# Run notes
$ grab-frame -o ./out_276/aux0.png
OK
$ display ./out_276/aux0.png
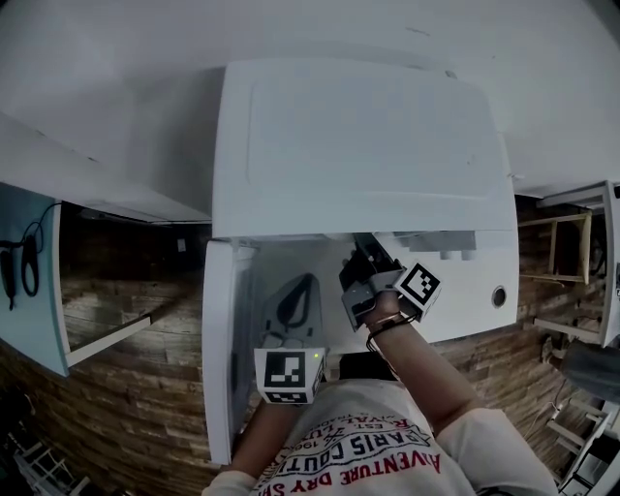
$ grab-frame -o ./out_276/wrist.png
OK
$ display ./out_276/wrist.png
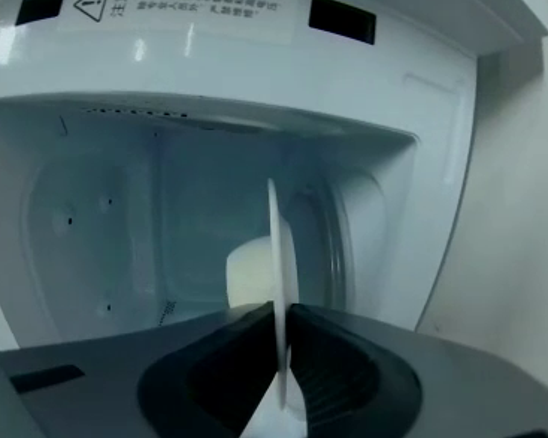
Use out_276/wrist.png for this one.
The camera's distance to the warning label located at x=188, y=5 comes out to 45 mm.
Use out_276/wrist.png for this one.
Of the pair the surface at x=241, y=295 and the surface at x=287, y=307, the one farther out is the surface at x=241, y=295.
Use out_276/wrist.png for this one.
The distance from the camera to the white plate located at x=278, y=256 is 113 mm.
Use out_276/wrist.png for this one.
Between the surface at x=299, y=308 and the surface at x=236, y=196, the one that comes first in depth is the surface at x=299, y=308.
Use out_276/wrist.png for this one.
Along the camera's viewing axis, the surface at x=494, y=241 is 78 mm out.
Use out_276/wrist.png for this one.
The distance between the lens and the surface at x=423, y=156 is 72 mm.
